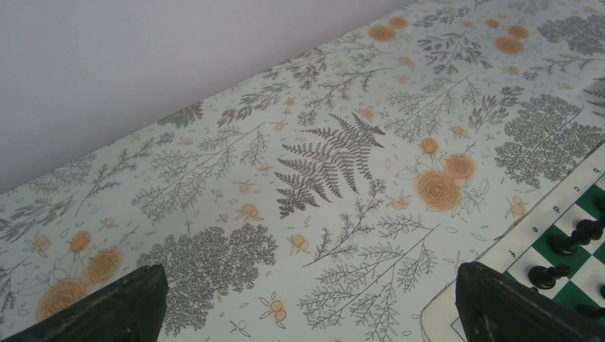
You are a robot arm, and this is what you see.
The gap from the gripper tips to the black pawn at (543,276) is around 26.8 centimeters.
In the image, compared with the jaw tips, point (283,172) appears higher.
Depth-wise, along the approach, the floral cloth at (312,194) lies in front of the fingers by 20.6 centimeters.
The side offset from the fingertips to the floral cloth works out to 0.4 centimeters right.
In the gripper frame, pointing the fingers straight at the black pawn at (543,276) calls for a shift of 20.1 centimeters right and 12.1 centimeters down.
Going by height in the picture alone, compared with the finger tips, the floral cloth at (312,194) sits higher.
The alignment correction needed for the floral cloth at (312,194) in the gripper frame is 0.4 centimeters right and 8.5 centimeters down.
